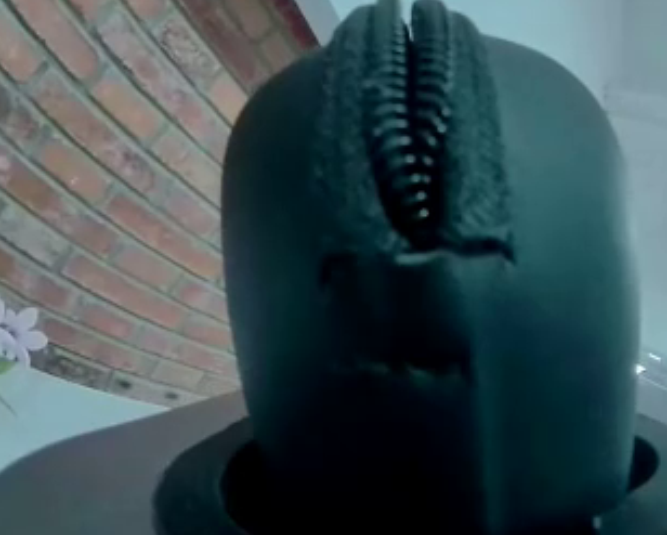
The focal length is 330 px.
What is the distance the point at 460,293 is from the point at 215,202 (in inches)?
23.07

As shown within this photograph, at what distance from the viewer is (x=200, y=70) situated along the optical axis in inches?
17.71

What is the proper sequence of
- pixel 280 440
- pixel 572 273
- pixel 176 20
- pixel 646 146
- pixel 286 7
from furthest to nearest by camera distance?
1. pixel 646 146
2. pixel 286 7
3. pixel 176 20
4. pixel 280 440
5. pixel 572 273

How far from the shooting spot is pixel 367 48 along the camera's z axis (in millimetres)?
53

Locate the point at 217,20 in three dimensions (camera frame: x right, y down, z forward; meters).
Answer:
(-0.197, -0.355, 0.421)

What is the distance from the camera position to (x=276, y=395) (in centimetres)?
6.2

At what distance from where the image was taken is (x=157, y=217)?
529 mm

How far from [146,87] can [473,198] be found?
537 mm

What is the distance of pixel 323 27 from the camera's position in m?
0.430

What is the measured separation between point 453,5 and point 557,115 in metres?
0.638

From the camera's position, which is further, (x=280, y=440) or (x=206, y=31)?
(x=206, y=31)

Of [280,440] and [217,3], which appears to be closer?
[280,440]

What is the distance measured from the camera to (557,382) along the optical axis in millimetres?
44

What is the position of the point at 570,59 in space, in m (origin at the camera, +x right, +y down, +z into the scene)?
(0.812, -0.742, 0.809)

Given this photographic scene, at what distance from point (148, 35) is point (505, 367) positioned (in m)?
0.557

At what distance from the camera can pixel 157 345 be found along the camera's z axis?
632 millimetres

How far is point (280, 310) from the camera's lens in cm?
5.9
